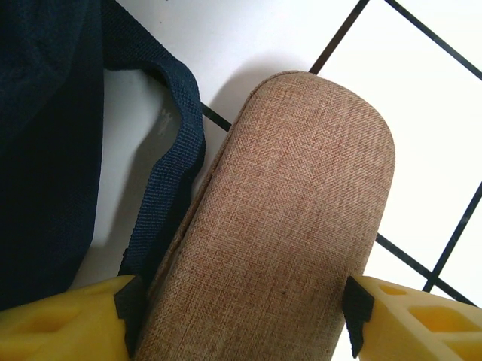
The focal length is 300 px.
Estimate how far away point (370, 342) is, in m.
0.08
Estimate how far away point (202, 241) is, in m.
0.09
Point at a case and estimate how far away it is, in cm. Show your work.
Pixel: (294, 210)
Opposite edges: (192, 205), (364, 268)
Size in pixels = √((364 − 192)² + (268 − 205)²) = 183 px
Actual size ≈ 6.0 cm
Distance from the camera = focal length × actual size / size in pixels = 300 × 6.0 / 183 = 9.8 cm
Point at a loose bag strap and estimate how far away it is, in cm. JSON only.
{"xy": [173, 173], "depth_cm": 10.7}
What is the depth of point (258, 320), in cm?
8.6
